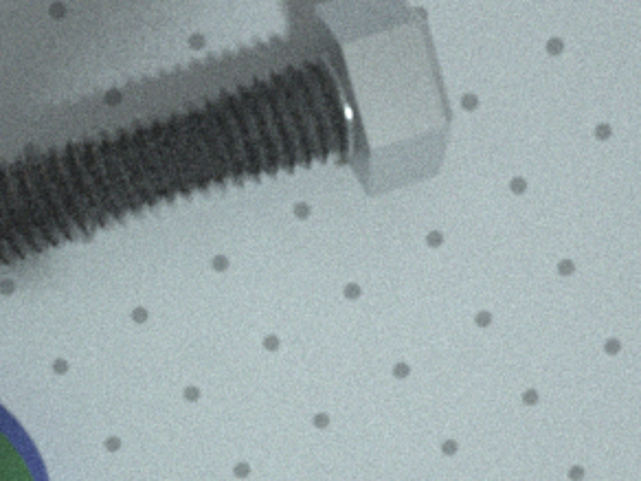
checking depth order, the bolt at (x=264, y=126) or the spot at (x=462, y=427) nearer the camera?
bolt at (x=264, y=126)
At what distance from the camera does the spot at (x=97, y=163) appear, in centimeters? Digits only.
18.8
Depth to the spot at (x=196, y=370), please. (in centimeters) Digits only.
21.6
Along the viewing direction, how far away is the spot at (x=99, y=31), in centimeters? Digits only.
20.9
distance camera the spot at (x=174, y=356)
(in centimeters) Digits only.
21.6
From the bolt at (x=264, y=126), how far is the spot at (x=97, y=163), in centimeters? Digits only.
3.0
